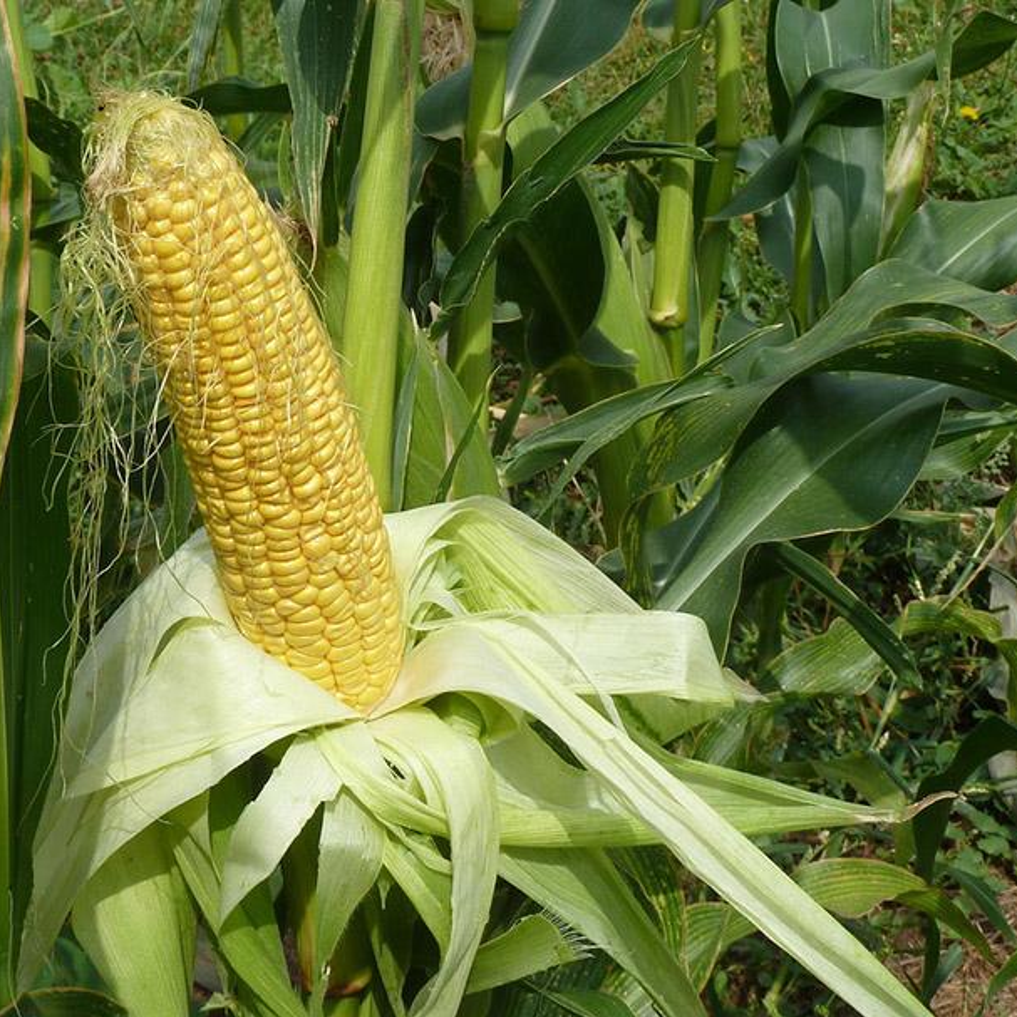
distance from the spot at pixel [677, 810] to the green leaf near [550, 181]? Roughly is fine.
=> Estimated: 0.23 m.
How far from the spot at pixel [195, 297] is the corn cob near [250, 401]? Roughly is fine.
=> I'd say 0.04 m.
Straight-line distance, the spot at pixel [91, 696] to the spot at pixel [553, 686]? Roughly is fine.
=> About 0.15 m.
